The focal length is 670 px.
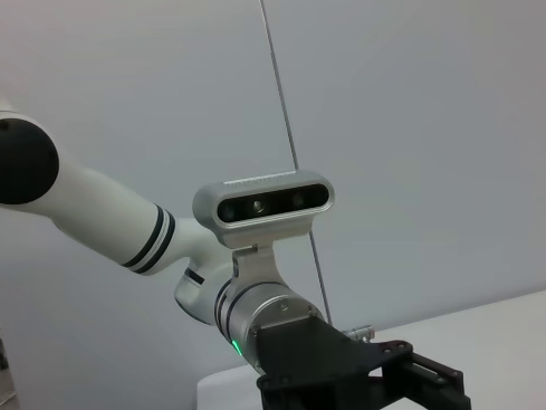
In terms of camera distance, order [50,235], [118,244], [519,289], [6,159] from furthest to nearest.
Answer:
[519,289] → [50,235] → [118,244] → [6,159]

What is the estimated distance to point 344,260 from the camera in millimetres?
886

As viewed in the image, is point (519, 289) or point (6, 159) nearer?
point (6, 159)

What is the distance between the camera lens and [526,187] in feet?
3.006

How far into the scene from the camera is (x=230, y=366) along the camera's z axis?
0.866 meters

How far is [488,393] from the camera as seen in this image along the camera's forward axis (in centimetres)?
62.5

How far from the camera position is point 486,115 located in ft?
2.949

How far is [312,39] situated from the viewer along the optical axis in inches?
33.62

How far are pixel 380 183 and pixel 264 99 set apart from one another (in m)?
0.187

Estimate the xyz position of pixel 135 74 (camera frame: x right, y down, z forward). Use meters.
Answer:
(-0.165, -0.157, 0.821)

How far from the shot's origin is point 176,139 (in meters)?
0.835

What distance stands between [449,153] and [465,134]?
0.107ft

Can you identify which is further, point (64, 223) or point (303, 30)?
point (303, 30)

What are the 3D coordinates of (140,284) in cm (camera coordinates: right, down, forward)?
(-16.4, 9.8, 84.0)

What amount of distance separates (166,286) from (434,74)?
1.443 feet

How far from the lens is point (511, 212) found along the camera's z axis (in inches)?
36.05

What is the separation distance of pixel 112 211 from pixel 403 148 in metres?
0.473

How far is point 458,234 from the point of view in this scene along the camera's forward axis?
907 mm

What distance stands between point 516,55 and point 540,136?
114mm

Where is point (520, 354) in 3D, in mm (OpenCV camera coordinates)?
(259, 157, 704)

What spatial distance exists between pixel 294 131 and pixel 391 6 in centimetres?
20.2

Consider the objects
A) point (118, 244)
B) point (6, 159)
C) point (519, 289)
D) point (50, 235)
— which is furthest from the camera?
point (519, 289)

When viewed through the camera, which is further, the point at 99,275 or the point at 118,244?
the point at 99,275
